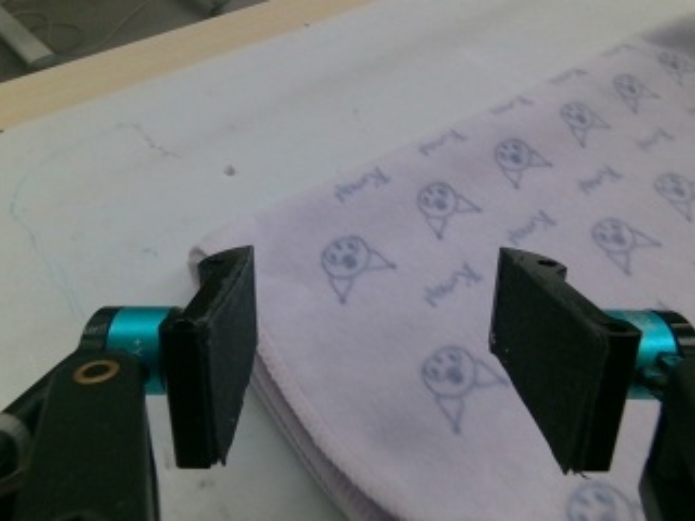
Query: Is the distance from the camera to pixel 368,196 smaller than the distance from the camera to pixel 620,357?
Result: No
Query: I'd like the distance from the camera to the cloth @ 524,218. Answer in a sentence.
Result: The cloth @ 524,218 lies at roughly 22.7 centimetres from the camera.
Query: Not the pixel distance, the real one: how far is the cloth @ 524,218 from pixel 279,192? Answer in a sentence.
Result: distance from the cloth @ 524,218 to pixel 279,192 is roughly 11.8 centimetres
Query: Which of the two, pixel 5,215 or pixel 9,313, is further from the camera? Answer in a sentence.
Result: Looking at pixel 5,215 and pixel 9,313, the one further back is pixel 5,215.
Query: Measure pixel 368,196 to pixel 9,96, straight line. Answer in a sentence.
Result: Taking depth into account, pixel 368,196 and pixel 9,96 are 20.9 centimetres apart.
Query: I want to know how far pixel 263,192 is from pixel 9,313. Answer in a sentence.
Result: The actual distance between pixel 263,192 and pixel 9,313 is close to 11.6 centimetres.
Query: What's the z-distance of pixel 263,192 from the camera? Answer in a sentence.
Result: The distance from the camera to pixel 263,192 is 22.6 centimetres.
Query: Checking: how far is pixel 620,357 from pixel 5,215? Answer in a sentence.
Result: Taking depth into account, pixel 620,357 and pixel 5,215 are 23.7 centimetres apart.
